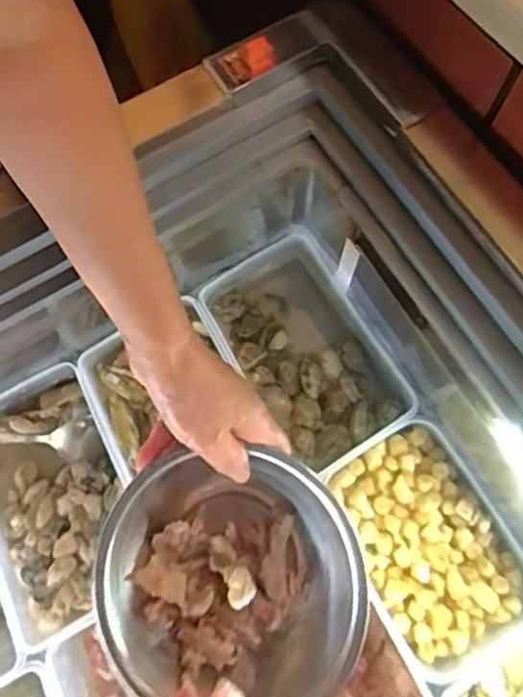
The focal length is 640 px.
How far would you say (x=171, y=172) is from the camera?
0.45 metres

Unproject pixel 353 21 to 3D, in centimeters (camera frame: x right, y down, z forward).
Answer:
(7.5, -26.1, 46.3)

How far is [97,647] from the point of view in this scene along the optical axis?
0.62 meters

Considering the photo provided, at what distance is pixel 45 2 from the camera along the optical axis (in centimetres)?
28.0

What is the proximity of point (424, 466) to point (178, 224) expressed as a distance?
0.982ft

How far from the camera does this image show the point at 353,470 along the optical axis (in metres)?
0.59

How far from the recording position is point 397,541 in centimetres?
58.5

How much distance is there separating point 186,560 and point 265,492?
0.07 m

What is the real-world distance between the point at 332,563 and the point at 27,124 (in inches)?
13.18

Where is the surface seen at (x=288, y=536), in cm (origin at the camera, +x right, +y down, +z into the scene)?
(1.5, 11.5, 48.7)

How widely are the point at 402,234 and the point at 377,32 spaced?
6.30 inches

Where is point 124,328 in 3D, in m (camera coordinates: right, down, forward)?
(-0.084, -0.017, 0.390)

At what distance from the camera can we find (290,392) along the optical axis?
0.62 metres

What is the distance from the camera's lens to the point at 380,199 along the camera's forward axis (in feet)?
1.47

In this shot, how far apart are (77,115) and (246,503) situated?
30.1 centimetres

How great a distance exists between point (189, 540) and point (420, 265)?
24.7 centimetres

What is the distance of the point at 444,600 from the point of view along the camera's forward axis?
58.4cm

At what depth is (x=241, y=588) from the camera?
464 millimetres
